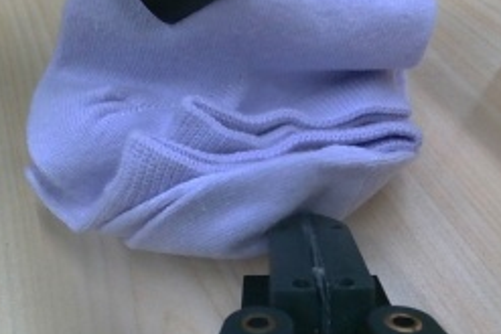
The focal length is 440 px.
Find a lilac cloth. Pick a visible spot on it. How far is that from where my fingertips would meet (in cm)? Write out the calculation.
Where the fingertips would meet: at (302, 251), depth ≈ 11.2 cm
Lilac cloth: at (218, 122), depth ≈ 9.9 cm
Ahead = object depth - fingertip depth = 9.9 - 11.2 = -1.3 cm
Right of the fingertips ≈ -2.0 cm
Down from the fingertips ≈ -3.0 cm
Total distance = √(ahead² + right² + down²) = √((-1.3)² + (-2.0)² + (-3.0)²) = 3.8 cm
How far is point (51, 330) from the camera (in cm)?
11.2
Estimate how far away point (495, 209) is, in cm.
12.2
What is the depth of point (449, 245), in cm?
11.7
